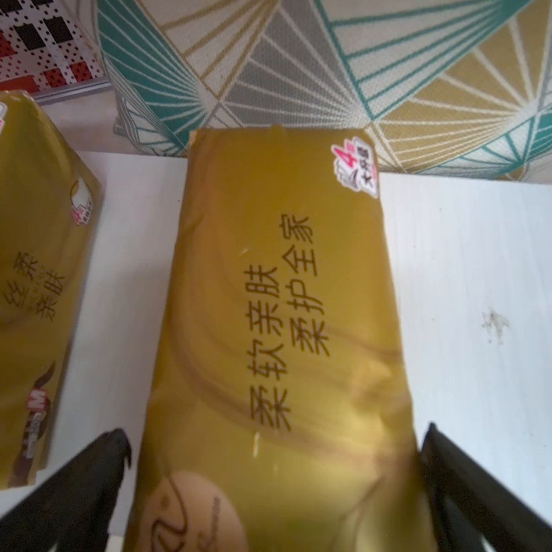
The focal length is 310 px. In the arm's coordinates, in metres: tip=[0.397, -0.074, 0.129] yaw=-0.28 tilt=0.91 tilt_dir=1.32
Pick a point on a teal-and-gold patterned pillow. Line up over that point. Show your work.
Teal-and-gold patterned pillow: pixel (396, 71)
Spot straight below the gripper: (268, 448)
Offset right in the picture ~ 0.056 m
Offset up in the picture ~ 0.133 m
Picture right, in the arm's axes = (cos(yaw), sin(yaw)) = (cos(-0.28), sin(-0.28)) = (0.961, -0.276)
Picture up, in the arm's axes = (-sin(yaw), cos(yaw)) = (0.276, 0.961)
Move = offset right * picture right + offset up * picture up = 0.056 * (0.961, -0.276) + 0.133 * (0.276, 0.961) = (0.091, 0.112) m
New position = tip + move = (0.397, -0.074) + (0.091, 0.112) = (0.488, 0.038) m
Length of the move = sqrt(0.091**2 + 0.112**2) = 0.144 m
Already lined up (within 0.02 m)? 0.144 >= 0.02, so no
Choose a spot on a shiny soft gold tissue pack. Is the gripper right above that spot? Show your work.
Shiny soft gold tissue pack: pixel (276, 296)
Spot straight below the gripper: (268, 448)
Offset right in the picture ~ 0.003 m
Offset up in the picture ~ 0.036 m
Picture right, in the arm's axes = (cos(yaw), sin(yaw)) = (cos(-0.28), sin(-0.28)) = (0.961, -0.276)
Picture up, in the arm's axes = (-sin(yaw), cos(yaw)) = (0.276, 0.961)
Move = offset right * picture right + offset up * picture up = 0.003 * (0.961, -0.276) + 0.036 * (0.276, 0.961) = (0.013, 0.034) m
New position = tip + move = (0.397, -0.074) + (0.013, 0.034) = (0.410, -0.040) m
Length of the move = sqrt(0.013**2 + 0.034**2) = 0.036 m
Lined up (within 0.02 m)? 0.036 >= 0.02, so no
